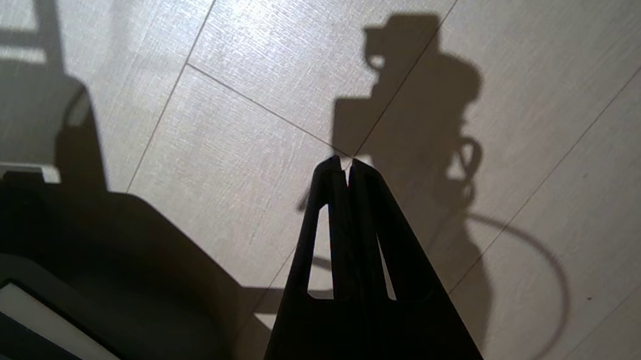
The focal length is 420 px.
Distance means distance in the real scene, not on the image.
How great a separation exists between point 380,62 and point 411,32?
0.132 feet

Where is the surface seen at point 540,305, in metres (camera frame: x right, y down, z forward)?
(0.281, 0.160, 0.533)

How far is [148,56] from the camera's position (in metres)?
0.410

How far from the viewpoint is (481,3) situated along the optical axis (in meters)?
0.396

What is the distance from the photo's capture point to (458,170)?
45.9 centimetres

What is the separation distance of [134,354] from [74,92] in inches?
10.66

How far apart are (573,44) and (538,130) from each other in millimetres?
88

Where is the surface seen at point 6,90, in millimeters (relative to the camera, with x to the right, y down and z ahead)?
(-321, -91, 418)

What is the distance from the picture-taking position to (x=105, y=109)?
1.403ft

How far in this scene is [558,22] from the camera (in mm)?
404

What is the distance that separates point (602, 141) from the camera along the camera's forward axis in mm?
451

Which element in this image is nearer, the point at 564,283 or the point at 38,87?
the point at 38,87

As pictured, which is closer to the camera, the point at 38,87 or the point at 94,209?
the point at 38,87

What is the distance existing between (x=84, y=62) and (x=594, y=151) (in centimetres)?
54.1

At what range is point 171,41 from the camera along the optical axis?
405mm

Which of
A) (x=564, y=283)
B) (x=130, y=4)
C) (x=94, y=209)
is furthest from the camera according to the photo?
(x=564, y=283)

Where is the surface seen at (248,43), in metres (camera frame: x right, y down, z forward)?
(-0.070, -0.133, 0.407)

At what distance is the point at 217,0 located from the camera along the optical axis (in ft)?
1.286

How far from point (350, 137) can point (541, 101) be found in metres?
0.200

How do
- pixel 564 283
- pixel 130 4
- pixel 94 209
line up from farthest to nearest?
1. pixel 564 283
2. pixel 94 209
3. pixel 130 4

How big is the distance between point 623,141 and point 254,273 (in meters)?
0.438

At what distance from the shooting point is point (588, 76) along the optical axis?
0.424 metres

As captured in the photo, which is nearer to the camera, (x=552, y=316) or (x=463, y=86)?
(x=463, y=86)
